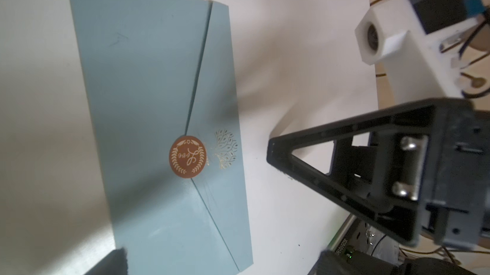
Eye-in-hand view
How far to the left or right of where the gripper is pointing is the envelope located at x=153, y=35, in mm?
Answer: 45 left
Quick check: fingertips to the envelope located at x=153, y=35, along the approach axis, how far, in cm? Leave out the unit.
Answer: 8.5
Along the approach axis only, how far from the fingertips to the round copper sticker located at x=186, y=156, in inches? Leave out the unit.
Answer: 2.7
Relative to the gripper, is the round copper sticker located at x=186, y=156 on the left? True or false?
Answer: true
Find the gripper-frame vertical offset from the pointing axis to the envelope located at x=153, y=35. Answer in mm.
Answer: 92 up
